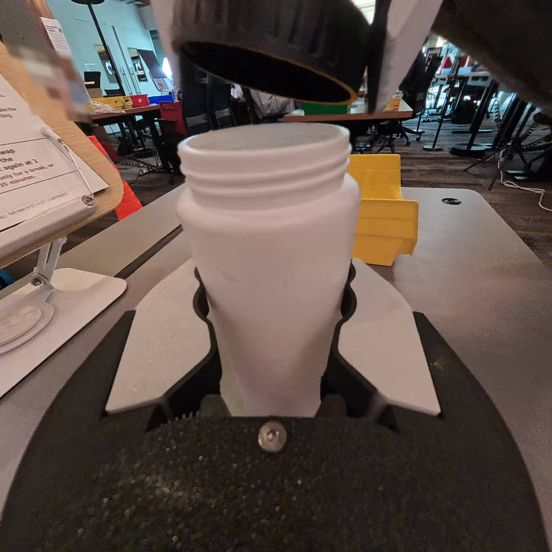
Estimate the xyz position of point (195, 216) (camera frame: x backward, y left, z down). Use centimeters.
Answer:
(-7.4, 2.6, -1.9)

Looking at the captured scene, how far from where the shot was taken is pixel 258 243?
0.07 metres

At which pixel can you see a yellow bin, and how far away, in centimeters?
(382, 215), 27.9 centimeters

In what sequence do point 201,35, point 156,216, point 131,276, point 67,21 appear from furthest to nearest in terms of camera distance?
point 67,21 → point 156,216 → point 131,276 → point 201,35

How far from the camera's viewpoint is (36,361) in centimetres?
24.7

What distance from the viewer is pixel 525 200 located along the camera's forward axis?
193.2 centimetres

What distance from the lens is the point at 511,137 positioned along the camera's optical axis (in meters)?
2.82

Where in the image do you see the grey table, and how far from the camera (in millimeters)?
[477,283], 295 millimeters

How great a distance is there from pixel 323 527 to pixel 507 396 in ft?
0.82

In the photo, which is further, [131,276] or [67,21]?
[67,21]

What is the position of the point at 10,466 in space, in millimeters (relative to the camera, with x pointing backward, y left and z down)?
(-180, 207, 148)

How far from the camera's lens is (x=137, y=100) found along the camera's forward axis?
8.441 ft

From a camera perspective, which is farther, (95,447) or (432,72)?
(432,72)

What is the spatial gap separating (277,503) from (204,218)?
0.228 feet

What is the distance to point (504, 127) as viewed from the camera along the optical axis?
2880 mm

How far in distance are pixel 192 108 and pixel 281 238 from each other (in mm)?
3097

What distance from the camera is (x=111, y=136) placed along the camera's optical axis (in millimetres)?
4602

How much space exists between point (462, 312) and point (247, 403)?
0.26 metres

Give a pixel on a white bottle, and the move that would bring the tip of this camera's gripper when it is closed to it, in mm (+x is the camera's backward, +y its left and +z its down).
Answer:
(268, 254), offset (71, 1, 3)

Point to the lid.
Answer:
(268, 59)

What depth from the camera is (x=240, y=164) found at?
0.202 feet

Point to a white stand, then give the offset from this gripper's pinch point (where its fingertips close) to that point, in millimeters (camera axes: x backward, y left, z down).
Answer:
(86,296), offset (-182, 264, 39)
